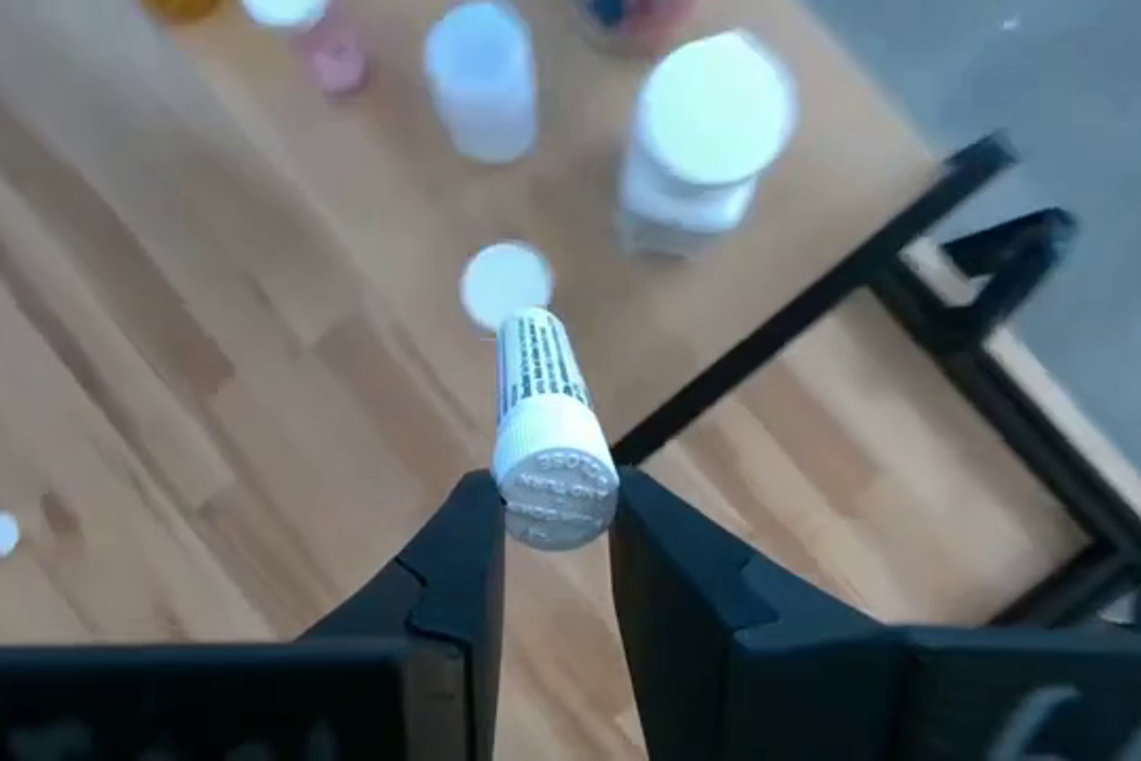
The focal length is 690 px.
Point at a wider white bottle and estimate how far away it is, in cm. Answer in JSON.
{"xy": [706, 132], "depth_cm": 17.7}
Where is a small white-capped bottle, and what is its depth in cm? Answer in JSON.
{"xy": [506, 280], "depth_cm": 20.3}
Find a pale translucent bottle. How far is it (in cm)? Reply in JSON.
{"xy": [480, 83], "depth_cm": 20.9}
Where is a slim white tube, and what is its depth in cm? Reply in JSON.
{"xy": [544, 432], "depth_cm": 10.2}
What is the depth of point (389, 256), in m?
0.27
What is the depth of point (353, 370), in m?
0.42
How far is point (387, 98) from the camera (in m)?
0.27
